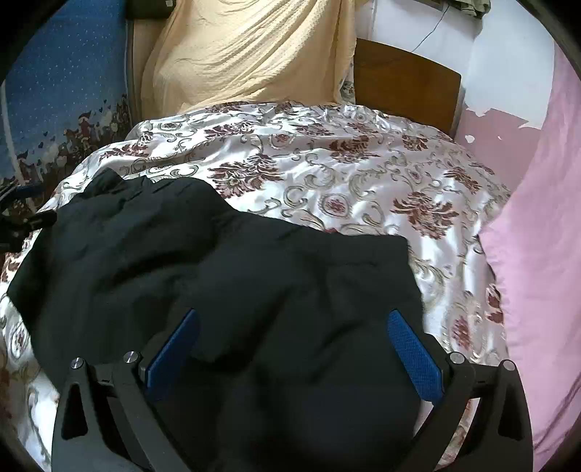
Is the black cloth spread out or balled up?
The black cloth is spread out, with some wrinkles.
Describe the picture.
A gripper's dark jaws with blue pads are over a large black cloth spread on a patterned white cover, with a tan cloth, a pink cloth and a brown board around it.
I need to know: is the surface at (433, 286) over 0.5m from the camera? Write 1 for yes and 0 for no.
0
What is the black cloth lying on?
It is lying on a white cover with a brown floral and scroll pattern.
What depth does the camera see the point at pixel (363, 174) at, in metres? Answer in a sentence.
It's roughly 0.472m from the lens.
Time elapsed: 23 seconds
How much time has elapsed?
23 seconds have elapsed.
